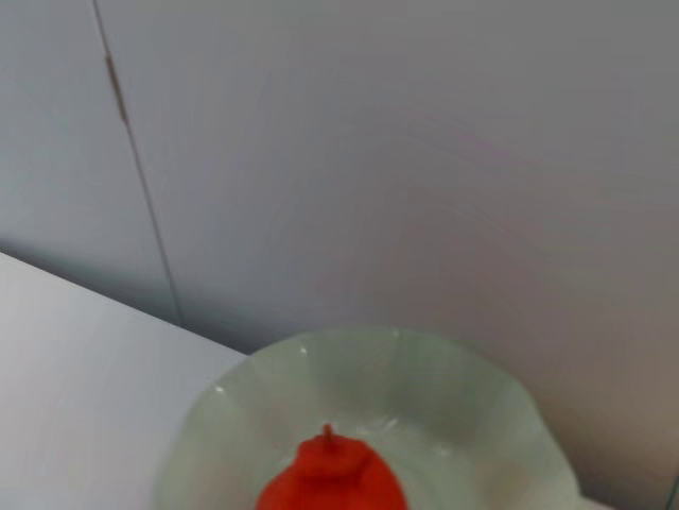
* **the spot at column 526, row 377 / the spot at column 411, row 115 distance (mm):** 184
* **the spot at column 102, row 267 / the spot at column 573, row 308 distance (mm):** 417
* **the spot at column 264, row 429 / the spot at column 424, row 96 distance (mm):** 226
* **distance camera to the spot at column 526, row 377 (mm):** 409
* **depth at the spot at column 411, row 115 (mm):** 343
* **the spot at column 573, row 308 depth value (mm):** 362
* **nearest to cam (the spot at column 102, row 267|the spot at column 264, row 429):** spot at column 264, row 429
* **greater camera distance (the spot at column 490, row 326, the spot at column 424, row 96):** spot at column 490, row 326
